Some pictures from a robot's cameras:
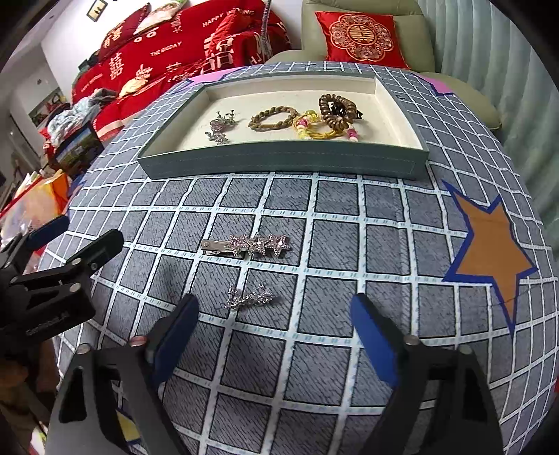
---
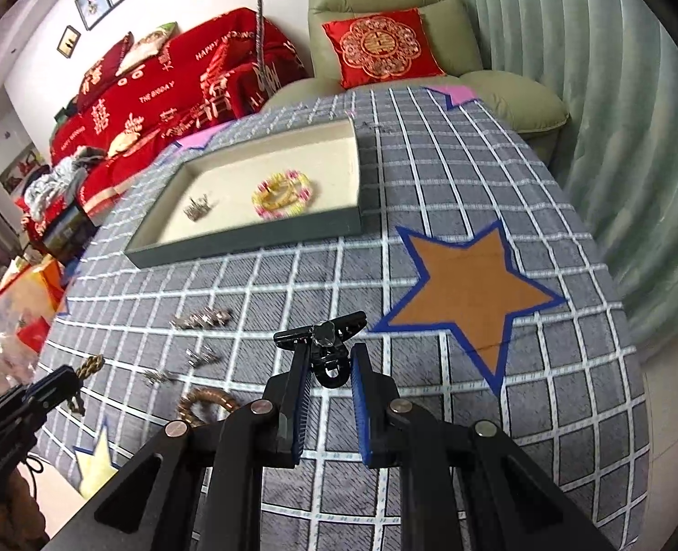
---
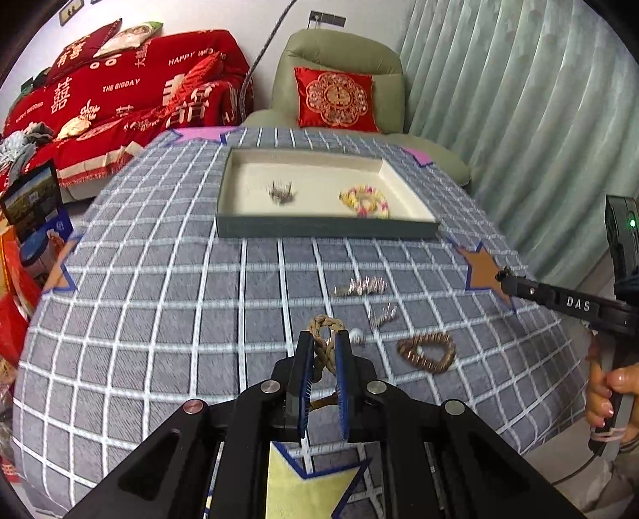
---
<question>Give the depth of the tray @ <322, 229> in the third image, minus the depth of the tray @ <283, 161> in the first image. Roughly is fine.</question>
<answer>11 cm</answer>
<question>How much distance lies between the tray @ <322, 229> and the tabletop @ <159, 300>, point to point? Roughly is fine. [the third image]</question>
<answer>19 cm</answer>
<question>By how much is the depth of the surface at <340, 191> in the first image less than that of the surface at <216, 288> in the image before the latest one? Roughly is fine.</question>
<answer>8 cm</answer>
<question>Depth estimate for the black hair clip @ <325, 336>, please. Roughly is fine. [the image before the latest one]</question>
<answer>12 cm</answer>
